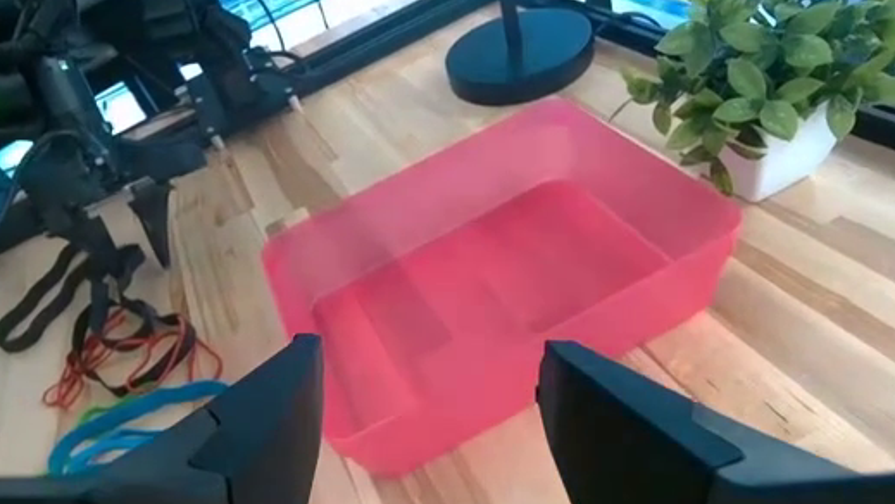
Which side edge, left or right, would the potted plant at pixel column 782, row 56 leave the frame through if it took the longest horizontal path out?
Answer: left
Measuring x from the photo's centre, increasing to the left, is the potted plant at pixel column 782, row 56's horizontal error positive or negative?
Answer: negative
